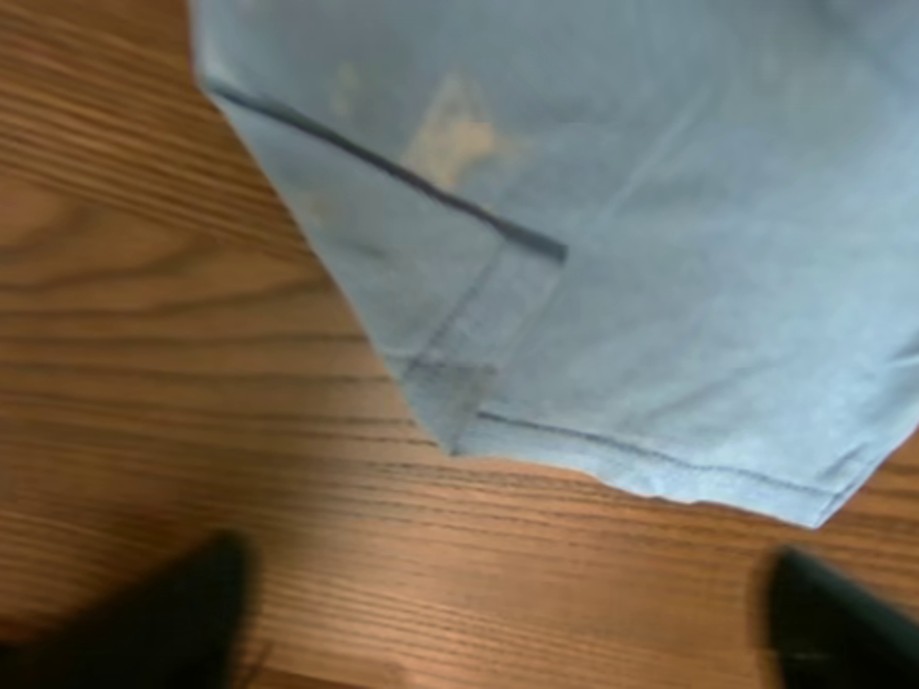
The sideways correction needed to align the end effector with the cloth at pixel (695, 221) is 45 millimeters to the right.
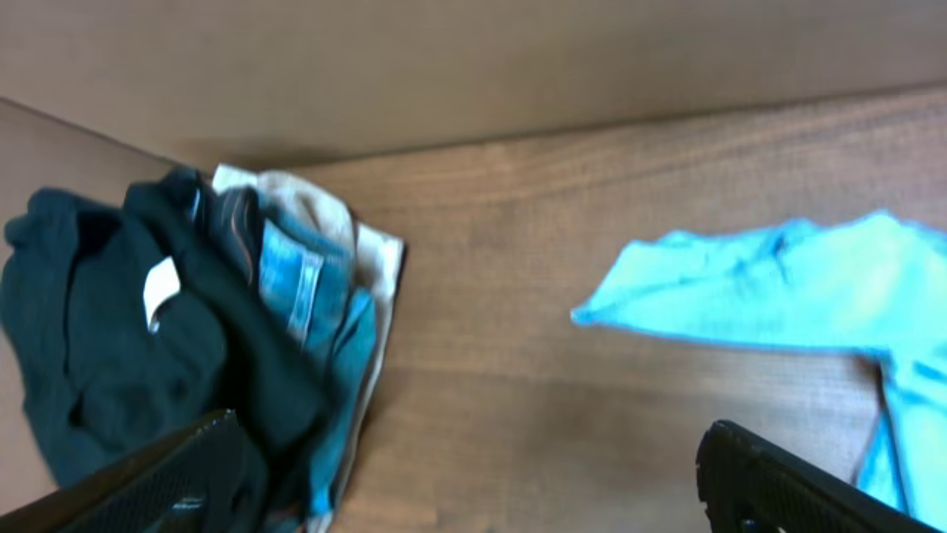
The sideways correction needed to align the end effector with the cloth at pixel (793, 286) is 153 millimeters to the right.
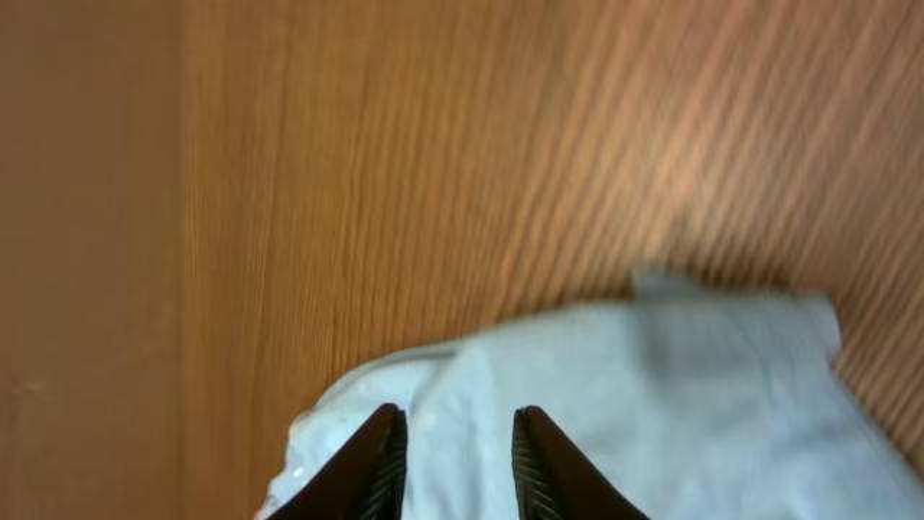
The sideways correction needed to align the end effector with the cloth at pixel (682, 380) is 89 millimeters to the right.
